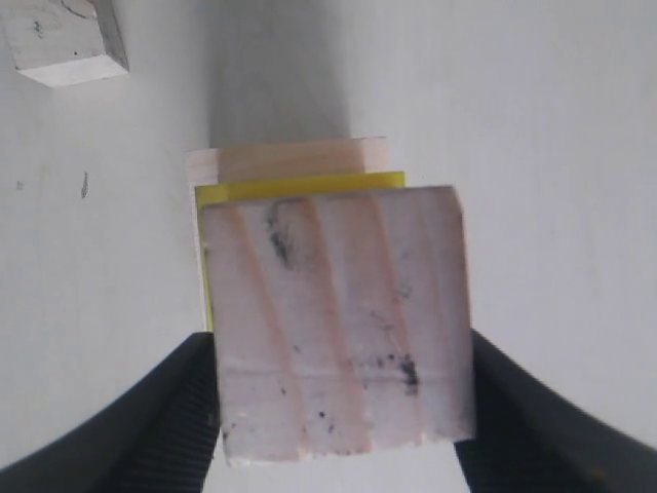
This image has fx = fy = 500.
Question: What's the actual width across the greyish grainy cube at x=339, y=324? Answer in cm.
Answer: Roughly 5.2cm.

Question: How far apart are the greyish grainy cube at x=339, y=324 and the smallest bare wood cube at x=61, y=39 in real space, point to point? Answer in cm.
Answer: approx 21.8cm

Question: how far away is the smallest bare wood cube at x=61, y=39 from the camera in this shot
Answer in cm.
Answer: 24.1cm, roughly.

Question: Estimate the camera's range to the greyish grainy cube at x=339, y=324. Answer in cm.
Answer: Its depth is about 10.2cm.

